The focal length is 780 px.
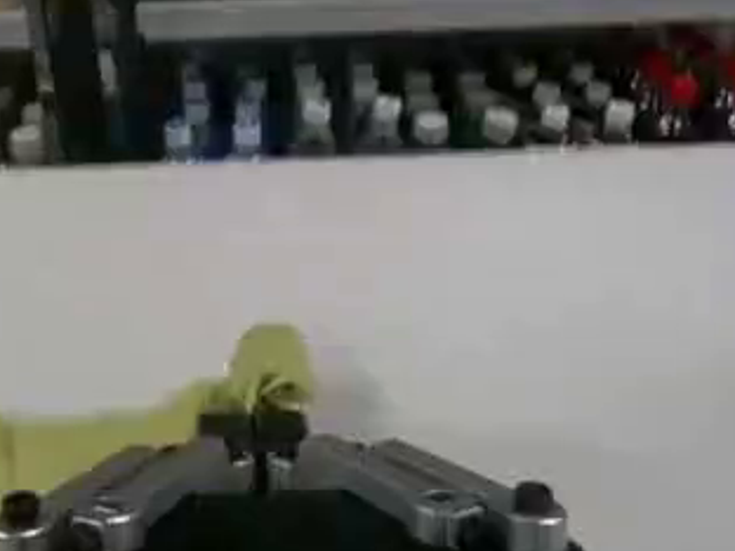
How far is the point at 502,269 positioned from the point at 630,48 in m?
0.85

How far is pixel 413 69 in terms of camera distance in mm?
1064

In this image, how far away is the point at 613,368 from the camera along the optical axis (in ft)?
0.91

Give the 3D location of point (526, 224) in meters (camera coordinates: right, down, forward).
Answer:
(0.065, -0.022, 0.345)

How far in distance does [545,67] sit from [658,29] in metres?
0.14

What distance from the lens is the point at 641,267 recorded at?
0.33 m

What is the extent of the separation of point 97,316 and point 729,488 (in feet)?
0.68

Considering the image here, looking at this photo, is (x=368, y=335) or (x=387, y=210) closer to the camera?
(x=368, y=335)

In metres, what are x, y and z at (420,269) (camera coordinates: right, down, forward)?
(0.019, -0.002, 0.314)

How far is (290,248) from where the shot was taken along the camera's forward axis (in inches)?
12.65

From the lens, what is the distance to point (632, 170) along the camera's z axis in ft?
1.27

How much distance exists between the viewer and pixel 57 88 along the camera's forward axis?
29.48 inches

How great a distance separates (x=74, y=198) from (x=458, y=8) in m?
0.61

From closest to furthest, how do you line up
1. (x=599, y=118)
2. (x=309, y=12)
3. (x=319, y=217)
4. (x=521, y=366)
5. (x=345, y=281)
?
(x=521, y=366) → (x=345, y=281) → (x=319, y=217) → (x=309, y=12) → (x=599, y=118)

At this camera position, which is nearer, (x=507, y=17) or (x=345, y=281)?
(x=345, y=281)

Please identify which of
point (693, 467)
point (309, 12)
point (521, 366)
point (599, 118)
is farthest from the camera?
point (599, 118)

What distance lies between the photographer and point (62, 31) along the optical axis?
72.3cm

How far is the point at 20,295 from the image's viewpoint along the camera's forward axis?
0.28m

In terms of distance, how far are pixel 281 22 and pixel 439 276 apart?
0.59 meters

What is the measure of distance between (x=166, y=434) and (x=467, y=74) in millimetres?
902

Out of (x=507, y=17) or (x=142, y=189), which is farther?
(x=507, y=17)

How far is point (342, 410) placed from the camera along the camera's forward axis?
0.25 m

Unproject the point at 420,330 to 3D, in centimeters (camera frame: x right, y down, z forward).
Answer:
(1.8, 1.9, 28.4)
